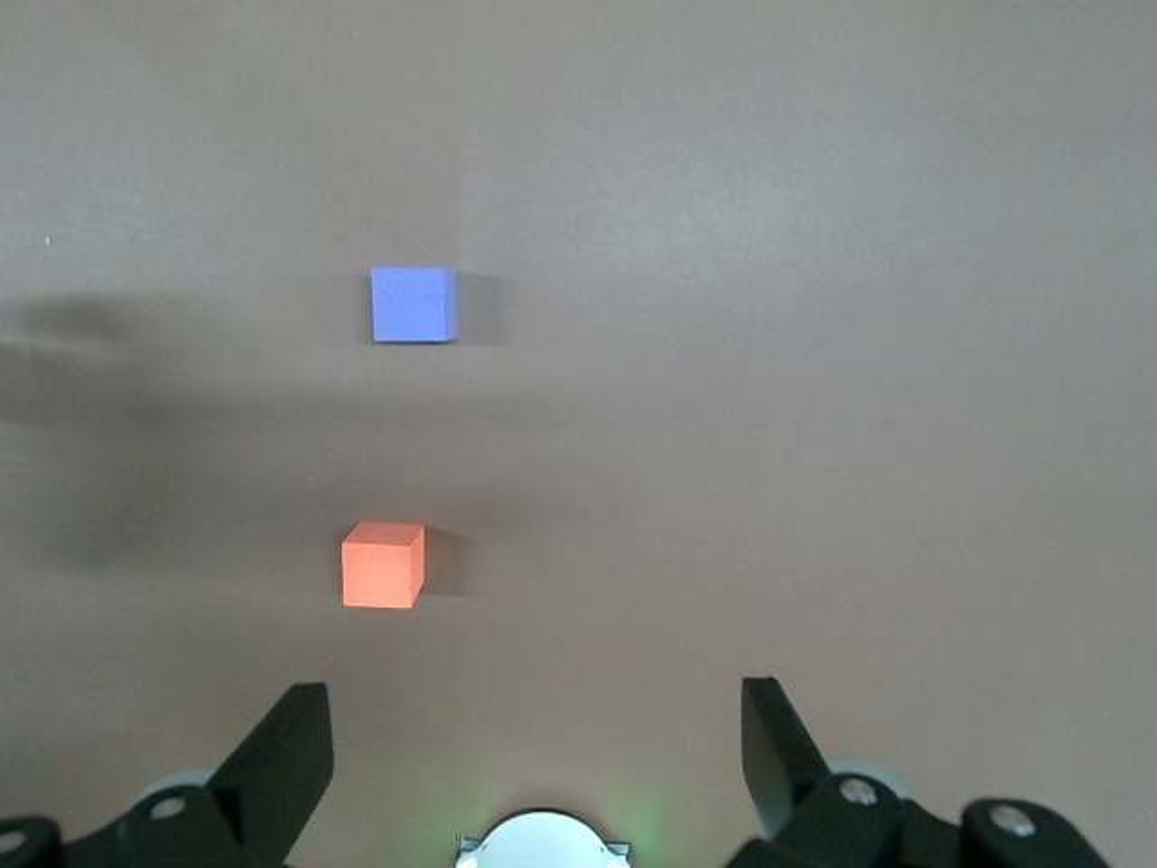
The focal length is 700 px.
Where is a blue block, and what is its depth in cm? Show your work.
Pixel: (416, 299)
Opposite edges: (373, 305), (456, 305)
Apparent size = 456 - 373 = 83 px
Real size ≈ 6.7 cm
Depth = focal length · real size / apparent size = 700 · 6.7 / 83 = 56.5 cm
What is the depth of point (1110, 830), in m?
0.746
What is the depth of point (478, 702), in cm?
71.6
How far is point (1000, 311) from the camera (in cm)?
62.9
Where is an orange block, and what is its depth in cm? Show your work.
Pixel: (384, 556)
Opposite edges: (383, 523), (383, 606)
Apparent size = 606 - 523 = 83 px
Real size ≈ 7.7 cm
Depth = focal length · real size / apparent size = 700 · 7.7 / 83 = 64.9 cm
